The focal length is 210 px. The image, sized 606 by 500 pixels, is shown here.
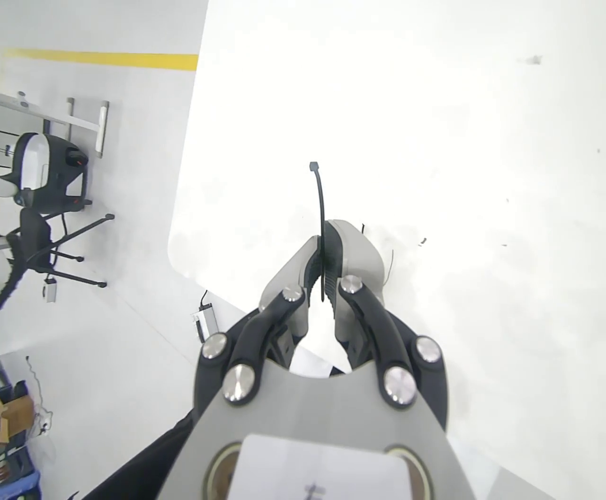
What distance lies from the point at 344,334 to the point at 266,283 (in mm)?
282

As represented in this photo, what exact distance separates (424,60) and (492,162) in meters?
0.14

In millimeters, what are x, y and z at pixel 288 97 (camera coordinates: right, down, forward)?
(-52, -213, 329)

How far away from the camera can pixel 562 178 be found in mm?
203

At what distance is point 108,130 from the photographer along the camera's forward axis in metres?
1.88

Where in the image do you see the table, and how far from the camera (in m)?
[426, 141], 0.250 m

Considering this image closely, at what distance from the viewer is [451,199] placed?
0.24 m

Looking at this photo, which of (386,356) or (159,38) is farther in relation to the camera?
(159,38)

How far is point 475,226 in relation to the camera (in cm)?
23.2

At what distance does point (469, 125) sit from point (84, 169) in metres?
3.04

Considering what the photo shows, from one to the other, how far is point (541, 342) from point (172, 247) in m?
0.59

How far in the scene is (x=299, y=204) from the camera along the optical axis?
1.058ft

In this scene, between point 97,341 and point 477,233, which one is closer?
point 477,233

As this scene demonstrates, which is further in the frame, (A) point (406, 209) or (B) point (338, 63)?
(B) point (338, 63)

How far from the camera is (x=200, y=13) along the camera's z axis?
4.534 ft

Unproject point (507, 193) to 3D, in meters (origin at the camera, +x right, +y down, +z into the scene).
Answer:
(0.195, -0.042, 0.221)

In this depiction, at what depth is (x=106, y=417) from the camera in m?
1.94

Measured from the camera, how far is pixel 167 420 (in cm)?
158.1

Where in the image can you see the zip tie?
(321,203)
